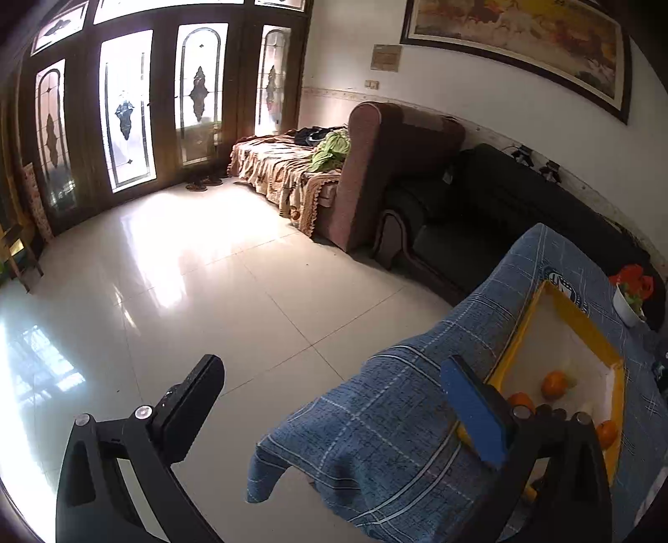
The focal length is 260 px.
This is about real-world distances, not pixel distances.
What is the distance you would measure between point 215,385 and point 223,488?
86.7cm

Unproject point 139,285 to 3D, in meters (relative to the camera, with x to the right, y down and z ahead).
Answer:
(-1.138, 0.028, 1.194)

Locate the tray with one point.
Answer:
[580, 322]

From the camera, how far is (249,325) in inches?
44.50

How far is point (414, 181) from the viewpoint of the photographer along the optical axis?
1.313m

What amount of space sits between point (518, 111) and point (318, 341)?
6.466 ft

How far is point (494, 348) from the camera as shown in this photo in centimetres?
24.1

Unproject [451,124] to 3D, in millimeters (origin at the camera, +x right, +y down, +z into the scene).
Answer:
(787, -1042, 1346)

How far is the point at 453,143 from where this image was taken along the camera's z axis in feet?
4.724

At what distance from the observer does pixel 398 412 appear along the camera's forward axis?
184mm

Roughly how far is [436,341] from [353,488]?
0.538 ft

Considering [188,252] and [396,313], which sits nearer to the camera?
[396,313]

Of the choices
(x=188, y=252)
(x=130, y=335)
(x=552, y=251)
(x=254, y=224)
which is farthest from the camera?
(x=254, y=224)

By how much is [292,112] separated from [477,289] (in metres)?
3.218

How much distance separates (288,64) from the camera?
85.27 inches

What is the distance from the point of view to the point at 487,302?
30.1 cm

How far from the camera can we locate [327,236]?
166.2 cm
